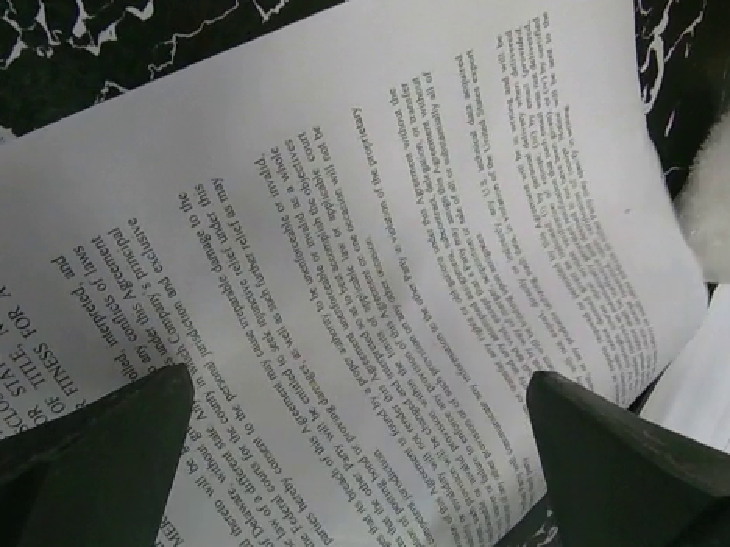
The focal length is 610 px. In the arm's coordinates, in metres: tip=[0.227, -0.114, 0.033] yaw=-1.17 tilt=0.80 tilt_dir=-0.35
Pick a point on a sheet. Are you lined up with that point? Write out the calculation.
Sheet: at (376, 209)
Where the gripper would land if lowered straight down: (299, 352)
Gap right in the picture: about 0.026 m
Gap up in the picture: about 0.038 m
Picture right, in the arm's axes = (cos(yaw), sin(yaw)) = (cos(-1.17), sin(-1.17)) = (0.390, -0.921)
Picture up, in the arm's axes = (-sin(yaw), cos(yaw)) = (0.921, 0.390)
Move = gap right * picture right + gap up * picture up = 0.026 * (0.390, -0.921) + 0.038 * (0.921, 0.390) = (0.045, -0.009) m
New position = tip + move = (0.227, -0.114) + (0.045, -0.009) = (0.272, -0.123) m
Length of the move = sqrt(0.045^2 + (-0.009)^2) = 0.046 m
Lined up (within 0.02 m)? 0.046 >= 0.02, so no
